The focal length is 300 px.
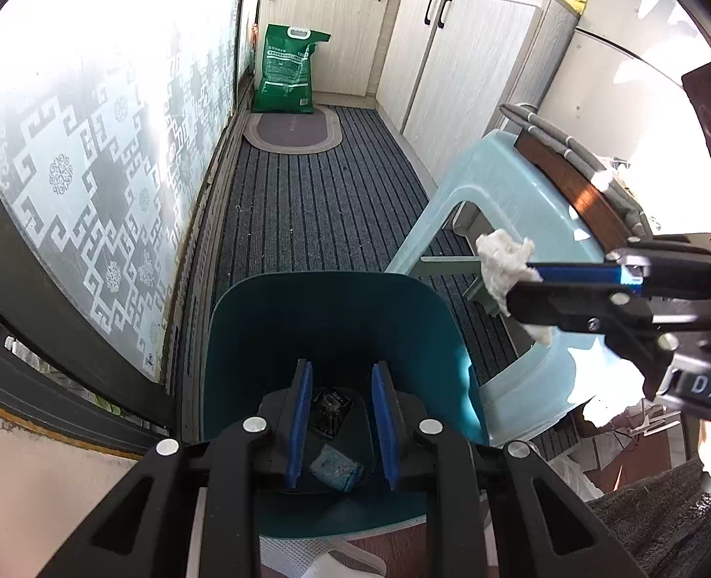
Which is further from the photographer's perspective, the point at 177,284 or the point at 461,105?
the point at 461,105

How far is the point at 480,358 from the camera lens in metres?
0.597

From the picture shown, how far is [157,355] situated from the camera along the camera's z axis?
306 millimetres

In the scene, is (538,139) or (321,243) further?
(321,243)

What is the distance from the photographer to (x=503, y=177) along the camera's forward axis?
227mm

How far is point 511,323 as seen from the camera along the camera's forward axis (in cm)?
63.2

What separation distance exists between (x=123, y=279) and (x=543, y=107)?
771mm

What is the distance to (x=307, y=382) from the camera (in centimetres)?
10.2

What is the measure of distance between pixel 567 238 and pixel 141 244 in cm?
40.5

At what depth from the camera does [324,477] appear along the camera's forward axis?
38.0 centimetres

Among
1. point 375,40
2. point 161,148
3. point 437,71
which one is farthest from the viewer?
point 375,40

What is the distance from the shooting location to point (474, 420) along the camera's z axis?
0.228 meters

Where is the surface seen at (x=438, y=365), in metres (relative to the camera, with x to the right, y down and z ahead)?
(0.086, 0.079, 0.290)

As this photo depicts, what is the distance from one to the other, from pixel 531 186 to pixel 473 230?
0.589 metres

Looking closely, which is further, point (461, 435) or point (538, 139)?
point (538, 139)

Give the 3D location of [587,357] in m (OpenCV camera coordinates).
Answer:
(0.164, 0.047, 0.156)

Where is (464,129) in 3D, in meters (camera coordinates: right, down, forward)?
(0.283, -0.408, 0.646)

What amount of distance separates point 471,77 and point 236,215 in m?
0.701

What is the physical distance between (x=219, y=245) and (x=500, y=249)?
2.071ft

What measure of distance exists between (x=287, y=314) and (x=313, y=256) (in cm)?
36.9

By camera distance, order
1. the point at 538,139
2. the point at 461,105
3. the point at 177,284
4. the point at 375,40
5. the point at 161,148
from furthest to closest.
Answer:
the point at 375,40 > the point at 461,105 > the point at 177,284 > the point at 161,148 > the point at 538,139

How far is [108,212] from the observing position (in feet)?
0.621

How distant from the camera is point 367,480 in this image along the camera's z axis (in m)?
0.390
